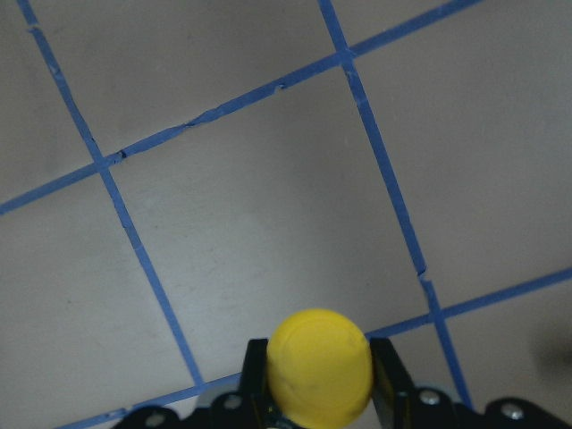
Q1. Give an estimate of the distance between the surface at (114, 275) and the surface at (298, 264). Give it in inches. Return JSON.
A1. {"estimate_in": 7.1}

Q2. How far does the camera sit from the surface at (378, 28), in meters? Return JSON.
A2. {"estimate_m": 0.337}

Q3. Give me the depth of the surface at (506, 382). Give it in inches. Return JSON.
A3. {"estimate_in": 15.1}

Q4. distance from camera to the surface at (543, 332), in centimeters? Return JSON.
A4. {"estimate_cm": 37.1}

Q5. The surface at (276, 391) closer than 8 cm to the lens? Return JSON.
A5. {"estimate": false}

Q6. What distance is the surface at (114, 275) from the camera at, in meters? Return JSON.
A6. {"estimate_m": 0.406}

